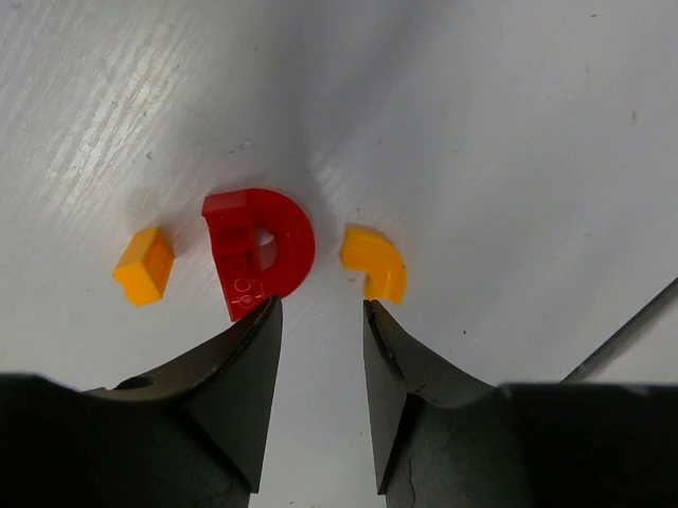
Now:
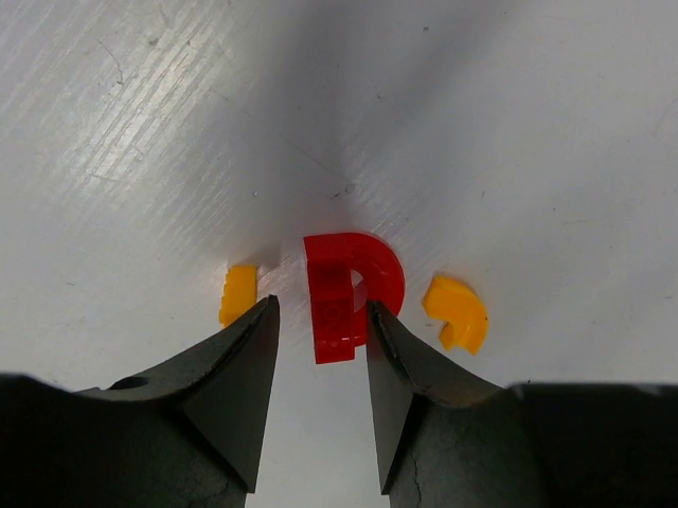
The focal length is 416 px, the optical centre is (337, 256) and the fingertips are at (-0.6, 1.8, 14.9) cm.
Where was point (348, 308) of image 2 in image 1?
[255, 262]
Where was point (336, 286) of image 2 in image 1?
[240, 241]
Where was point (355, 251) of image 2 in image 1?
[260, 207]
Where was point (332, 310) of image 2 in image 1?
[237, 265]
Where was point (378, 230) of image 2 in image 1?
[281, 184]
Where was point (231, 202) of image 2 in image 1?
[125, 164]
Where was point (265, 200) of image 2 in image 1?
[161, 161]
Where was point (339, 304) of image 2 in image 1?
[244, 259]
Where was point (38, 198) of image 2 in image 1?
out of view
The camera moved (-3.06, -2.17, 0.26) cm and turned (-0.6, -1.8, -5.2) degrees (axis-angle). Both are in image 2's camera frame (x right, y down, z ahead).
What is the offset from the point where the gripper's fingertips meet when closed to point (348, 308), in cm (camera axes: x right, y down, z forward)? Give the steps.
Match in image 1: (255, 262)
Lens distortion: small
With the camera's turn undone = (255, 262) rotated by (0.6, 1.8, 5.2) degrees = (268, 251)
Shift in x = 268 - 348 = -80 px
Pixels from centre = 268 - 337 = -69 px
Depth = (focal length × move right - pixels from centre × move ahead) / shift = (416 × (-3.06) - (-69) × 0.26) / (-80) = (-1272.96 - (-17.94)) / (-80) = -1255.02 / (-80) = 15.7 cm
Right of the camera = (x - centre x) × depth / focal length = (348 - 337) × 15.7 / 416 = 0.4 cm
Down from the camera = (y - centre y) × depth / focal length = (308 - 256) × 15.7 / 416 = 2.0 cm
Offset = (right, down, depth) - fingertips = (0.4, 2.0, 15.7) - (-0.6, 1.8, 14.9) = (1.0, 0.2, 0.8) cm
Would closing now pinch that exact spot? yes
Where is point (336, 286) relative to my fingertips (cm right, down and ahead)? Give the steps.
Match in image 1: (240, 241)
Lens distortion: small
With the camera's turn undone = (240, 241) rotated by (0.6, 1.8, 5.2) degrees = (256, 229)
Shift in x = 256 - 336 = -80 px
Pixels from centre = 256 - 337 = -81 px
Depth = (focal length × move right - pixels from centre × move ahead) / shift = (416 × (-3.06) - (-81) × 0.26) / (-80) = (-1272.96 - (-21.06)) / (-80) = -1251.9 / (-80) = 15.6 cm
Right of the camera = (x - centre x) × depth / focal length = (336 - 337) × 15.6 / 416 = 0.0 cm
Down from the camera = (y - centre y) × depth / focal length = (286 - 256) × 15.6 / 416 = 1.1 cm
Offset = (right, down, depth) - fingertips = (0.0, 1.1, 15.6) - (-0.6, 1.8, 14.9) = (0.6, -0.7, 0.7) cm
Would closing now pinch that exact spot? maybe
